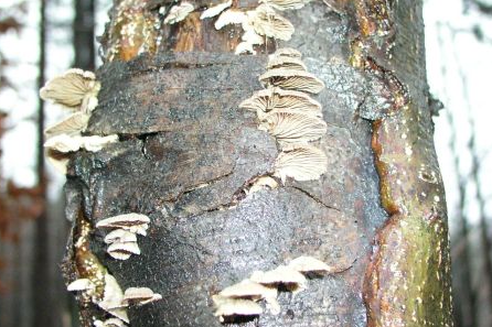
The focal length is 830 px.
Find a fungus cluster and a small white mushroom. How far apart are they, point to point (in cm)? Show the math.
Fungus cluster: pixel (291, 116), depth: about 31.5 cm
Small white mushroom: pixel (281, 102), depth: about 32.0 cm
Gap in the image plane: about 0.7 cm
Depth gap = 32.0 - 31.5 = 0.5 cm
Straight-line distance = sqrt(gap in the image plane^2 + depth gap^2) = sqrt(0.7^2 + 0.5^2) = 0.9 cm
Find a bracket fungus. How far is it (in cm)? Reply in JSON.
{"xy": [292, 127], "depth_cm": 31.6}
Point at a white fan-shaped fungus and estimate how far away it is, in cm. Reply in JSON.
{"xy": [71, 88], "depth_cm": 38.4}
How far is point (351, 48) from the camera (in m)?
0.339
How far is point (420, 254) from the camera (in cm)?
32.2
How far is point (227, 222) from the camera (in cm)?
30.8
